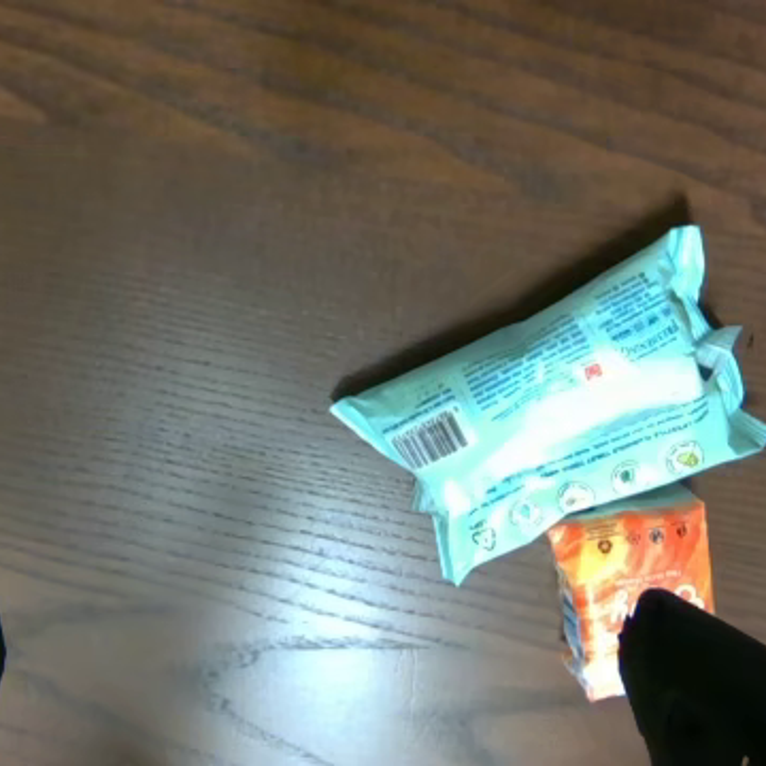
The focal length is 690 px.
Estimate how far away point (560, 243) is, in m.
0.239
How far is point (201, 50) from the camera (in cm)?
22.7
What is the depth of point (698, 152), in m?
0.228
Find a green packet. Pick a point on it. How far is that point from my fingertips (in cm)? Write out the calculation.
Where the fingertips would meet: at (298, 628), depth ≈ 9.5 cm
Green packet: at (577, 411), depth ≈ 22.9 cm
Forward = object depth - fingertip depth = 22.9 - 9.5 = 13.4 cm
Right of the fingertips ≈ 9.1 cm
Down from the fingertips ≈ -2.4 cm
Straight-line distance = √(forward² + right² + down²) = √(13.4² + 9.1² + (-2.4)²) = 16.4 cm
